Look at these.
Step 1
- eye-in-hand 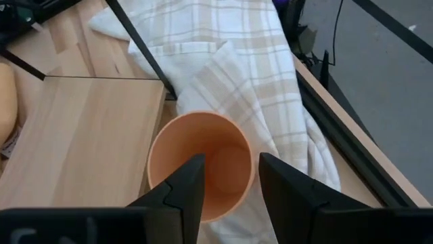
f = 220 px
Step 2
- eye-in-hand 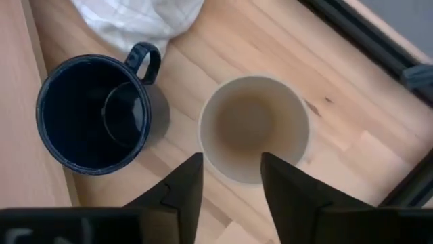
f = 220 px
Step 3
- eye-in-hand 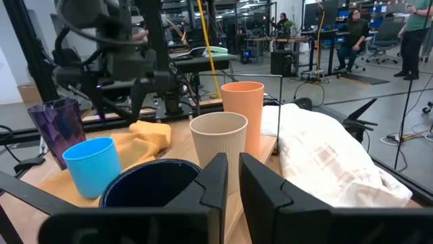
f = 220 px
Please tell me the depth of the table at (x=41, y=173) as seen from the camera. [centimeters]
50.9
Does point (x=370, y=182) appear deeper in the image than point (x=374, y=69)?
nope
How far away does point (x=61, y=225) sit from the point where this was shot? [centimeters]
3.5
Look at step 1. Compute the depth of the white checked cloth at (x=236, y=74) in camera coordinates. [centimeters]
25.9
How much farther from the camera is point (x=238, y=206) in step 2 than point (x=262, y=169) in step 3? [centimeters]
18.6
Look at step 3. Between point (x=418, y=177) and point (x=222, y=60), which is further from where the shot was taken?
point (x=418, y=177)
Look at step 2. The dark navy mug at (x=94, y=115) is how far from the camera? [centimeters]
25.1
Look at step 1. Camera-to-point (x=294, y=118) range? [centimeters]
24.9
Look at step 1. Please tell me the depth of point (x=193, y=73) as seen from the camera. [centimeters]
28.8
